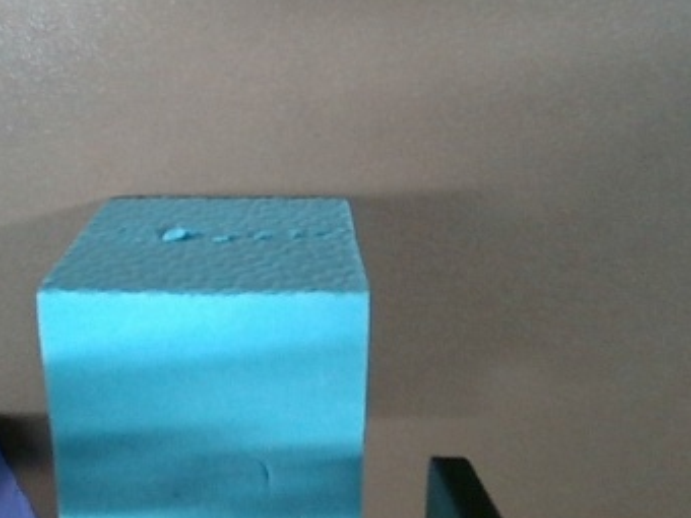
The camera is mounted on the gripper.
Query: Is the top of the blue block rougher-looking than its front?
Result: Yes, the top has a bumpy, pitted texture while the front looks smoother.
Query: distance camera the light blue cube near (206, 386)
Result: 14.5 cm
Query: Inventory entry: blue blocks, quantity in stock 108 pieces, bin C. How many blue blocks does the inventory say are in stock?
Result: The inventory lists 108 pieces in stock.
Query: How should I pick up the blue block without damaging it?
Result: Grip it gently and evenly on its two opposite sides, since it looks like it could be soft foam.
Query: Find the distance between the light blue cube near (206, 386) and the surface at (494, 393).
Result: 9.6 cm
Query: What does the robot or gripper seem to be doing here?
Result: It seems to be lining up with a blue block, probably to pick it up or just after setting it down.
